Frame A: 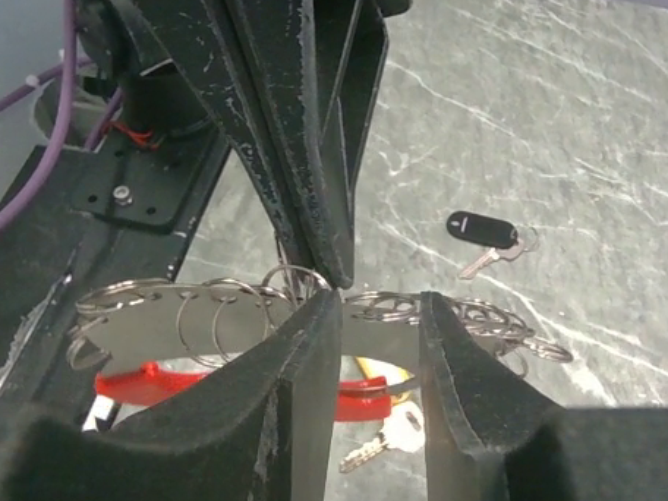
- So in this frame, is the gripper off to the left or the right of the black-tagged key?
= left
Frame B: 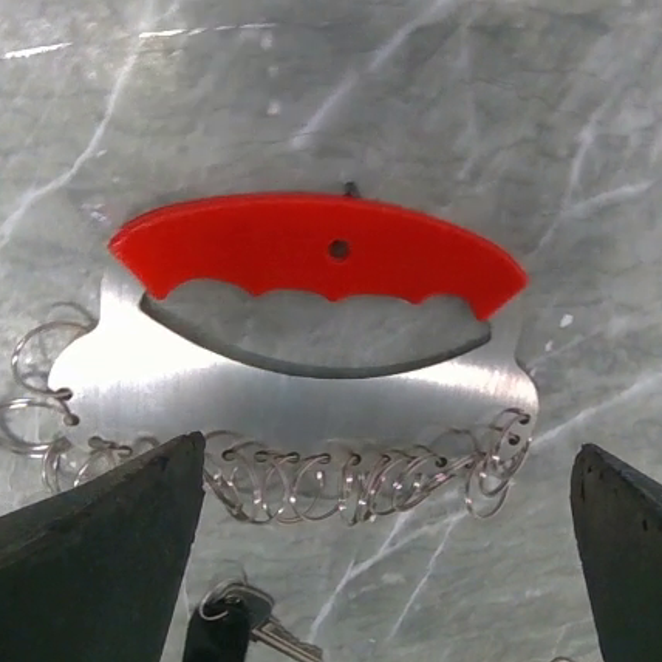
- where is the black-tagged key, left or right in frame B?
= left
